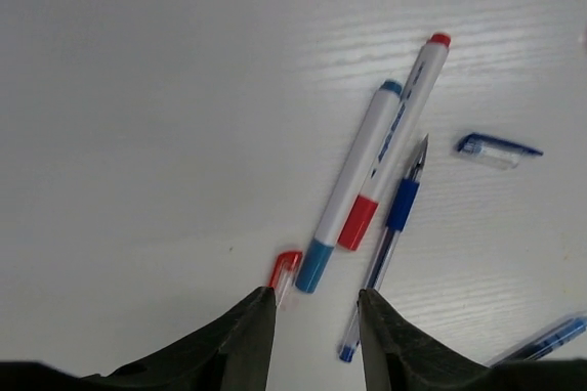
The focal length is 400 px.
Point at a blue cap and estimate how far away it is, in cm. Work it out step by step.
Pixel: (318, 255)
Endpoints: (301, 291), (322, 244)
Apparent size = √((322 − 301)² + (291 − 244)²) = 51 px
Real size ≈ 2.9 cm
Distance from the camera = focal length × real size ÷ apparent size = 400 × 2.9 ÷ 51 = 22.7 cm
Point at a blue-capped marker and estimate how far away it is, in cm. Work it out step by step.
Pixel: (385, 101)
Endpoints: (303, 291), (395, 81)
Apparent size = √((395 − 303)² + (291 − 81)²) = 229 px
Real size ≈ 12.3 cm
Distance from the camera = focal length × real size ÷ apparent size = 400 × 12.3 ÷ 229 = 21.5 cm
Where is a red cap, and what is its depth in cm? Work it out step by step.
Pixel: (353, 230)
Endpoints: (346, 248), (368, 199)
Apparent size = √((368 − 346)² + (248 − 199)²) = 54 px
Real size ≈ 3.0 cm
Distance from the camera = focal length × real size ÷ apparent size = 400 × 3.0 ÷ 54 = 22.2 cm
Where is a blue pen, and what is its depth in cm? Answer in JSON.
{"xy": [406, 193], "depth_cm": 21.9}
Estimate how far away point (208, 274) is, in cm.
22.5
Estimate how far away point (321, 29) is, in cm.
20.3
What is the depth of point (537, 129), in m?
0.225
